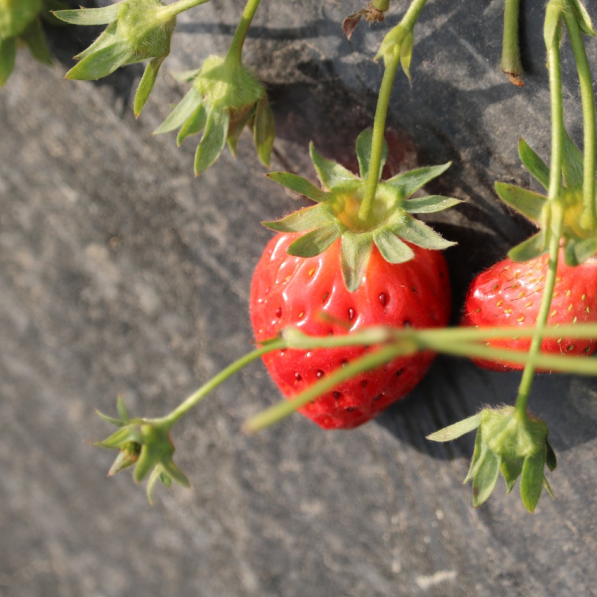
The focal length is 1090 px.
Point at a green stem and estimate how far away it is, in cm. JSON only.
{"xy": [586, 120], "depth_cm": 15.2}
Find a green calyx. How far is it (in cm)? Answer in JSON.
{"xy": [347, 218], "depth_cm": 17.2}
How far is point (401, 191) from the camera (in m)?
0.172
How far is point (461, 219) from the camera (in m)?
0.189
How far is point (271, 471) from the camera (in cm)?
23.1
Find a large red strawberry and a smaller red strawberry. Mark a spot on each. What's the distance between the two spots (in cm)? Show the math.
Large red strawberry: at (352, 283), depth ≈ 16.7 cm
Smaller red strawberry: at (566, 306), depth ≈ 16.2 cm
Gap in the image plane ≈ 3.2 cm
Depth gap = 16.7 − 16.2 = 0.5 cm
Straight-line distance = √(gap in the image plane² + depth gap²) = √(3.2² + 0.5²) = 3.2 cm
